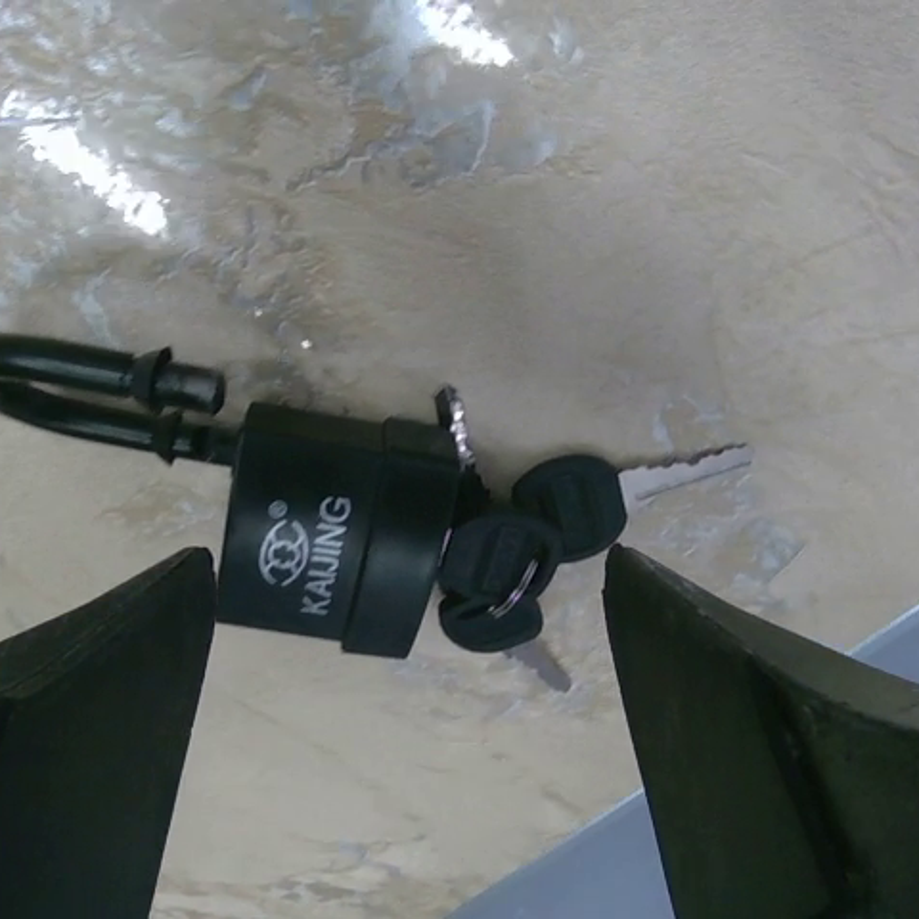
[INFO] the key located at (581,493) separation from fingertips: 55 mm
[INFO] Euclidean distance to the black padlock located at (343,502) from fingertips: 20 mm
